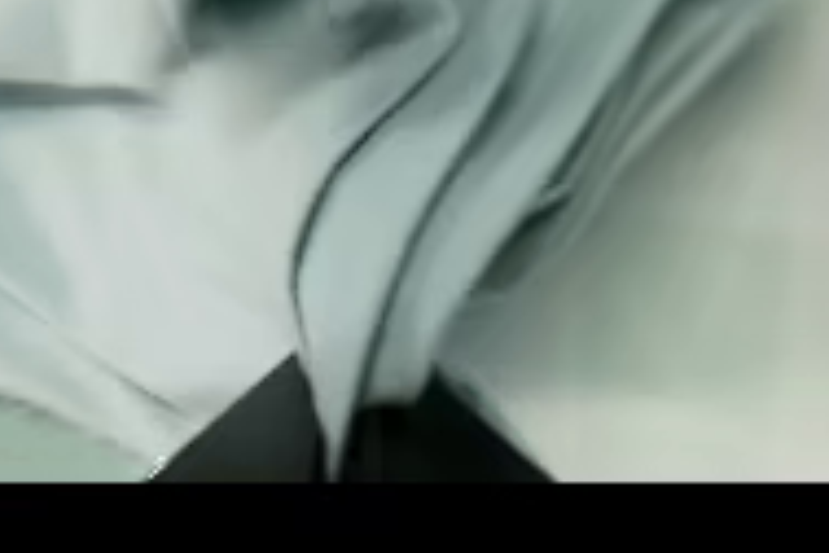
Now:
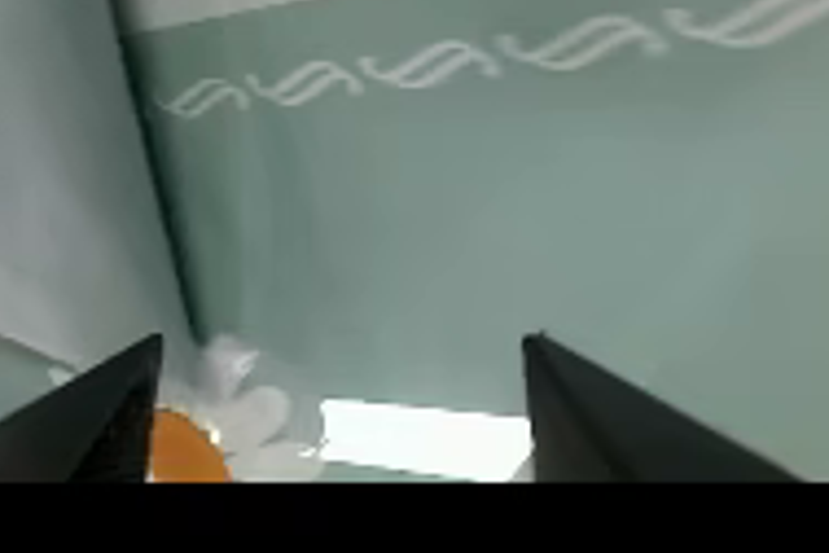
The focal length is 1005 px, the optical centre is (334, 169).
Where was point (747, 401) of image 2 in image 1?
out of view
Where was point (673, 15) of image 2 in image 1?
out of view
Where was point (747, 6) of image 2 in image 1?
out of view
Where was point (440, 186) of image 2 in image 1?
out of view
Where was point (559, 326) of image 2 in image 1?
out of view
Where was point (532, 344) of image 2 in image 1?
on the gripper
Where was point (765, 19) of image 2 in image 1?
out of view
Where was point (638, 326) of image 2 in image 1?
out of view
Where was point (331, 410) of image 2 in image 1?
out of view
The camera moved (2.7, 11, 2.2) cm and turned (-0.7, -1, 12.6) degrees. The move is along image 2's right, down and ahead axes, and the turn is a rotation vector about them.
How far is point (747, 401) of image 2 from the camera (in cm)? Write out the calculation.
Match in image 1: out of view, so can't triangulate
Depth by eye ≈ 20.5 cm
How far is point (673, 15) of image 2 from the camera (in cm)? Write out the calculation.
Match in image 1: out of view, so can't triangulate
Depth by eye ≈ 18.8 cm
